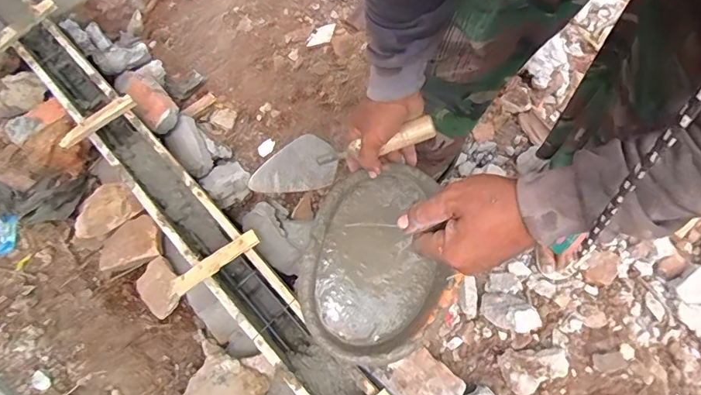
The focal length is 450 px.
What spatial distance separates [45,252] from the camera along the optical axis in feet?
3.352

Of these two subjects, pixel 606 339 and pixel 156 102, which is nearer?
pixel 606 339

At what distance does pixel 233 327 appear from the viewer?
0.983 metres

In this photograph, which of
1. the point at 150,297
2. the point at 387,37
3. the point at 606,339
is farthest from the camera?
the point at 150,297

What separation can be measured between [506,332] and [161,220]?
754 millimetres

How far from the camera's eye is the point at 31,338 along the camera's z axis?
89.8cm

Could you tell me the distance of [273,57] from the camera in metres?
1.278

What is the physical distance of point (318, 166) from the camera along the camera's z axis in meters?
0.674

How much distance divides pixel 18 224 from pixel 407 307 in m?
0.929

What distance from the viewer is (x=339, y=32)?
3.950 feet

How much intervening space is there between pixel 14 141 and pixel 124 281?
47.1cm

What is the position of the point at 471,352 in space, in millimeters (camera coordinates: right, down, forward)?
(259, 331, 943)

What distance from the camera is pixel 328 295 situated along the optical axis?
613mm

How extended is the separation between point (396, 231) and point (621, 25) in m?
0.416

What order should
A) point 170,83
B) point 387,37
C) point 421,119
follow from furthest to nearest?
point 170,83 > point 421,119 > point 387,37

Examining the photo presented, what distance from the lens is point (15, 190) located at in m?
1.064

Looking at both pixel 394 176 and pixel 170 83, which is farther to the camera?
pixel 170 83

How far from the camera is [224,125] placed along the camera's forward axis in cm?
129.7

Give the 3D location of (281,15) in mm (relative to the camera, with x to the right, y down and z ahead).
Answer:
(-202, -534, 1326)

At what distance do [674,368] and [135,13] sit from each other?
1752 mm

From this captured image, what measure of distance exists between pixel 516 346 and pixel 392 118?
0.614m

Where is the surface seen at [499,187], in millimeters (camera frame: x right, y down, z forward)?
(129, -9, 380)

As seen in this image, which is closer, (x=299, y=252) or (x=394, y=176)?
(x=394, y=176)
